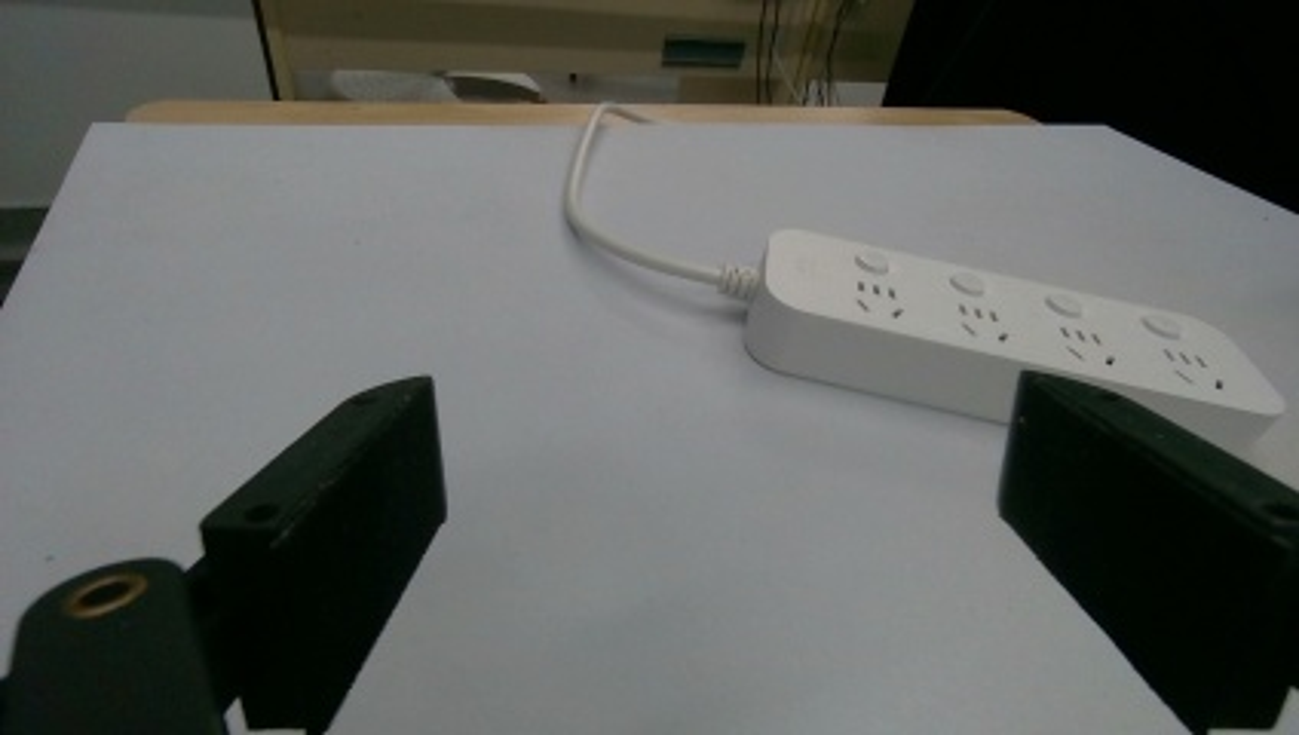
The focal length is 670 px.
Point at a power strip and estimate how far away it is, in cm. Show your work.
Position in the image: (877, 320)
Opposite edges: (755, 294), (1282, 409)
Size in pixels = √((1282 − 755)² + (409 − 294)²) = 539 px
True size ≈ 19.9 cm
Distance = focal length × true size / size in pixels = 670 × 19.9 / 539 = 24.7 cm
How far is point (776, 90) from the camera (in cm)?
165.9
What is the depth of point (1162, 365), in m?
0.256
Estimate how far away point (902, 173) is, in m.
0.462
